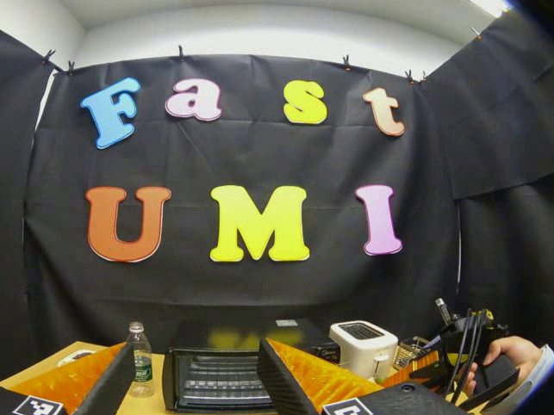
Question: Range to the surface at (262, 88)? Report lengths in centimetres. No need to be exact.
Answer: 101 centimetres.

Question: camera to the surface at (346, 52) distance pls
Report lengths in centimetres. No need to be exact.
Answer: 121 centimetres.

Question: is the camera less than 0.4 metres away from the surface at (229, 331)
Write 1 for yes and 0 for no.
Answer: 0

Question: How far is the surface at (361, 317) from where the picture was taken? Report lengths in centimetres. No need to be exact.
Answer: 87 centimetres.

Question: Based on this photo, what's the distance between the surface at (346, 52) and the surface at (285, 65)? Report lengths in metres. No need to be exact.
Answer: 0.43 metres.

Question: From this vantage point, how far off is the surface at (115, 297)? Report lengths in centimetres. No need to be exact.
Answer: 71 centimetres.

